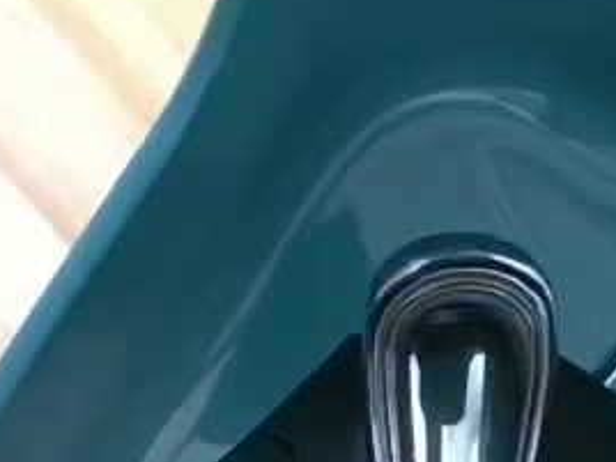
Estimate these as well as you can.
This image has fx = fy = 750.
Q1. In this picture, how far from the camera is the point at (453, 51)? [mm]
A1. 159

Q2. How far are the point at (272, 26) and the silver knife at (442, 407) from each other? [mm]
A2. 91

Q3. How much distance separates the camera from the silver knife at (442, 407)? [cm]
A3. 9.2

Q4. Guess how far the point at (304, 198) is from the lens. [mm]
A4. 161

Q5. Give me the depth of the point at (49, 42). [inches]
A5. 6.0

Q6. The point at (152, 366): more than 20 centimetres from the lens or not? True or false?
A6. False.

